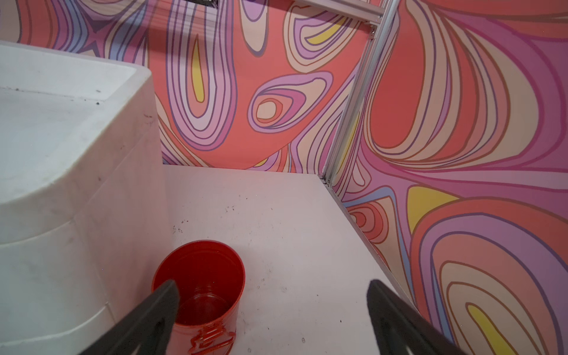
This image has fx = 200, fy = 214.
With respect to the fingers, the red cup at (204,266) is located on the left.
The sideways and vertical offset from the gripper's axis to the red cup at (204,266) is 9.4cm to the left and 12.8cm down.
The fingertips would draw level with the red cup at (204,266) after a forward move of 12.2cm.
